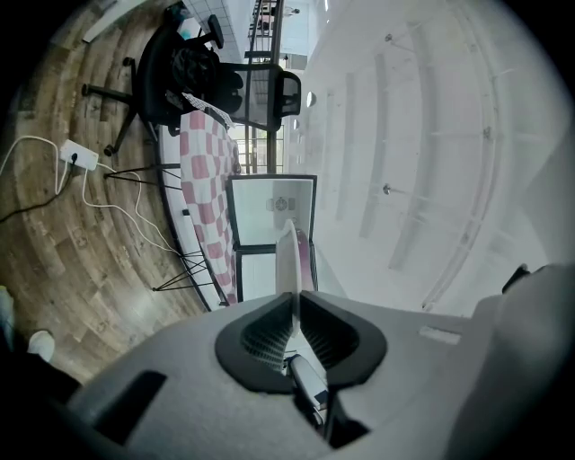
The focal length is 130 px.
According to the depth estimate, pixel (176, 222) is 110.2 cm from the camera.
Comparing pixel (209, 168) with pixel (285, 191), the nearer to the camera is pixel (209, 168).
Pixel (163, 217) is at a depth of 100.5 cm.
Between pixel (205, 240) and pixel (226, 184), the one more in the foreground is pixel (205, 240).
